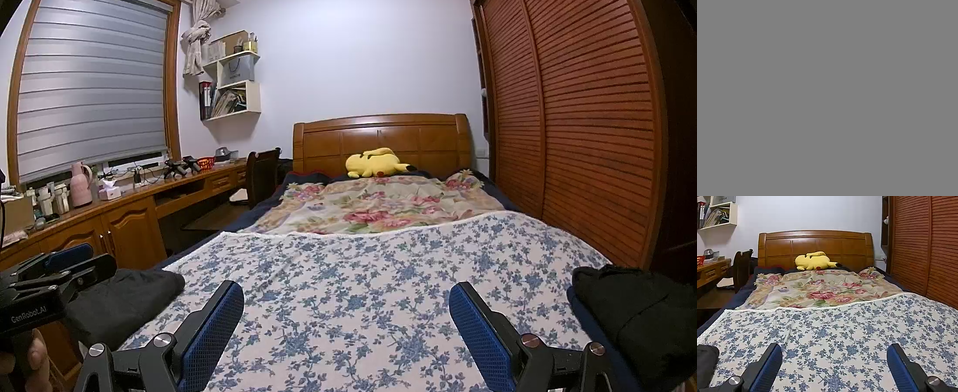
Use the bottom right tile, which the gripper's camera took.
(1) Say which is more distant from the camera: the louvred wardrobe at x=950, y=227 or the wooden headboard at x=816, y=246.
Solution: The wooden headboard
(2) please estimate depth for the blue-flowered cover at x=838, y=338
Solution: 0.68 meters
(3) Measure the yellow plush toy at x=813, y=261 for me, longest side.
Solution: 0.38 meters
(4) Depth-wise, which is further back, the floral quilt at x=821, y=288 or the yellow plush toy at x=813, y=261?
Solution: The yellow plush toy
